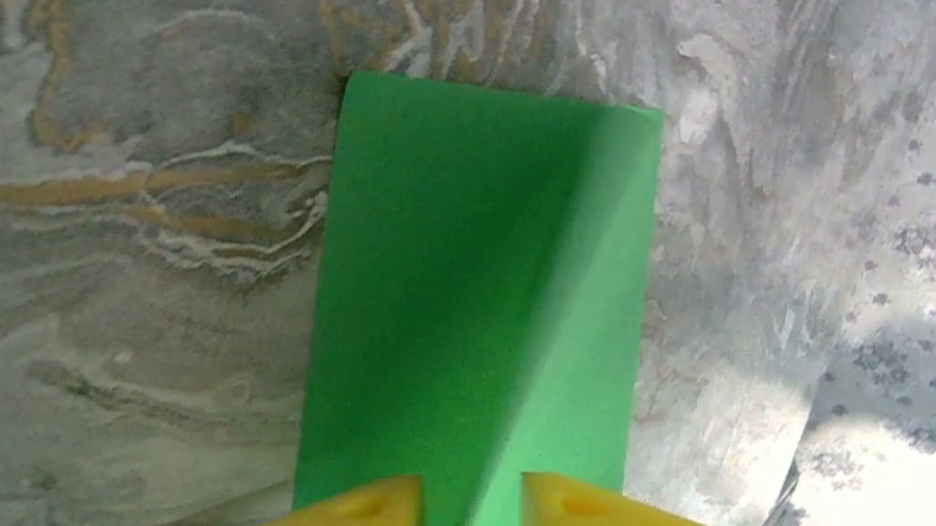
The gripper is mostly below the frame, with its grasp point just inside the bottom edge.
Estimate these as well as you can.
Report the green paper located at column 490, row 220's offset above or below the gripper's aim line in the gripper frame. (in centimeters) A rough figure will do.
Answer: Up 4 cm.
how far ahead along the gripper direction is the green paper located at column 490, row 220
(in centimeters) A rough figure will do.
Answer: 1 cm.
